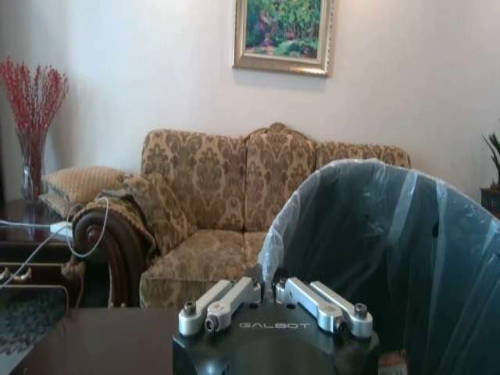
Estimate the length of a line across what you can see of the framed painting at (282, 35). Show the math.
Physical size ≈ 79.3 cm
Endpoints: (234, 32), (330, 38)
Apparent size = √((330 - 234)² + (38 - 32)²) = 96 px
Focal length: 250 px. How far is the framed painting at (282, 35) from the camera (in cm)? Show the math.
Distance from the camera = focal length · physical size / apparent size = 250 · 79.3 / 96 = 206.5 cm
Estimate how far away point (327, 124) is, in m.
2.203
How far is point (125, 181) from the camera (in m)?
1.379
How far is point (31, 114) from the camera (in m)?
1.816
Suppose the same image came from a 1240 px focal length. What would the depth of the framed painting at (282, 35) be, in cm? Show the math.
Distance from the camera = focal length · physical size / apparent size = 1240 · 79.3 / 96 = 1024.3 cm
